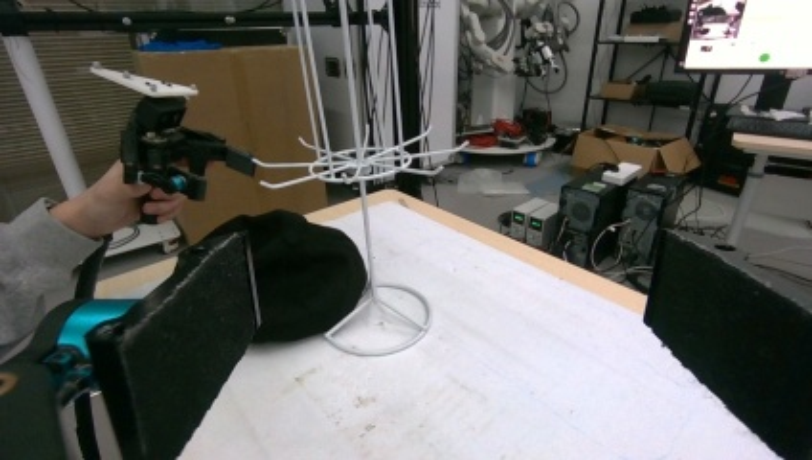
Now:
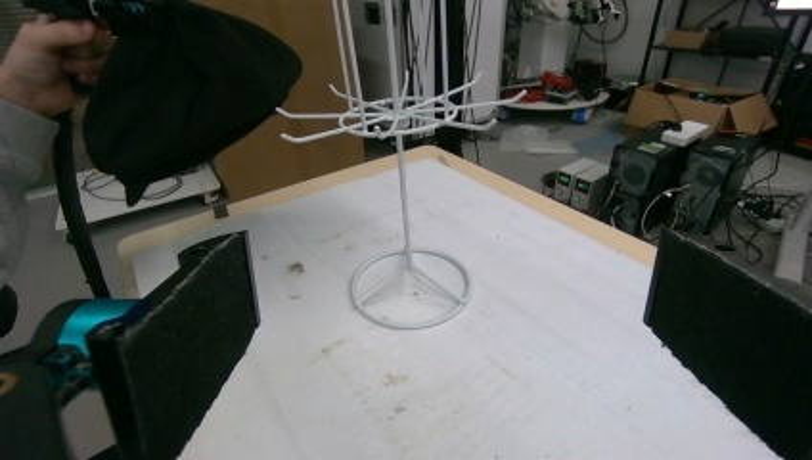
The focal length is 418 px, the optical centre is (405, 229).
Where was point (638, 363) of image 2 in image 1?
[579, 373]
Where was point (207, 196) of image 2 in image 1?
[167, 244]
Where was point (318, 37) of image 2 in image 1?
[281, 89]
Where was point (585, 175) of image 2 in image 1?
[537, 213]
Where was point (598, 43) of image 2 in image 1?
[542, 93]
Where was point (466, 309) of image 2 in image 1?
[427, 335]
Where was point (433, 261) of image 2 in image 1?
[397, 294]
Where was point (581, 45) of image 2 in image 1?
[527, 95]
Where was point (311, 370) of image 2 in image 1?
[285, 398]
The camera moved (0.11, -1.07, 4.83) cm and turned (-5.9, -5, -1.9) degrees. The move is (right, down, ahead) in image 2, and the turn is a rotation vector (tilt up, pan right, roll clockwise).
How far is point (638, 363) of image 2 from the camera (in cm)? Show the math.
Match in image 1: (579, 373)
Lens distortion: small
Corrected for the turn = (579, 373) rotated by (5.9, 5, 1.9) degrees = (613, 337)
Disparity in y = 337 - 363 = -26 px
Pixels from centre = 337 - 229 = 108 px
Depth = (focal length * move down - pixels from centre * move ahead) / disparity = (418 * (-1.07) - 108 * 4.83) / (-26) = (-447.26 - 521.64) / (-26) = -968.9 / (-26) = 37.3 cm
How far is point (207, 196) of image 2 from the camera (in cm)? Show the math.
Match in image 1: (167, 244)
Lens distortion: small
Corrected for the turn = (167, 244) rotated by (5.9, 5, 1.9) degrees = (213, 194)
Disparity in x = 213 - 207 = 6 px, too small to triangulate
Estimated depth: about 214.6 cm
